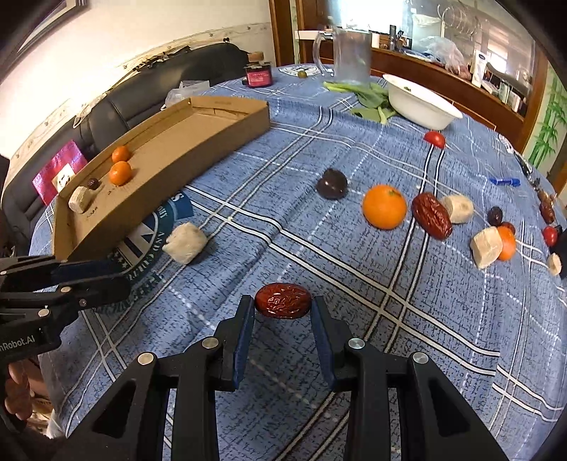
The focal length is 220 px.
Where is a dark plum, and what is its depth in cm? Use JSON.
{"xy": [331, 183], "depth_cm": 17.0}
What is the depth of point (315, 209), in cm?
17.6
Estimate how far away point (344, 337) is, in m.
0.083
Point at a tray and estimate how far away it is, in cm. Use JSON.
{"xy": [170, 166], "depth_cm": 17.6}
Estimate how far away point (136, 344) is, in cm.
11.8
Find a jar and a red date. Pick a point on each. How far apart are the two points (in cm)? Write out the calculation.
Jar: pixel (258, 75), depth ≈ 36.7 cm
Red date: pixel (282, 301), depth ≈ 11.5 cm
Difference in the image plane ≈ 40.1 cm
Depth difference = 36.7 - 11.5 = 25.2 cm
Straight-line distance = sqrt(difference in the image plane^2 + depth difference^2) = sqrt(40.1^2 + 25.2^2) = 47.4 cm
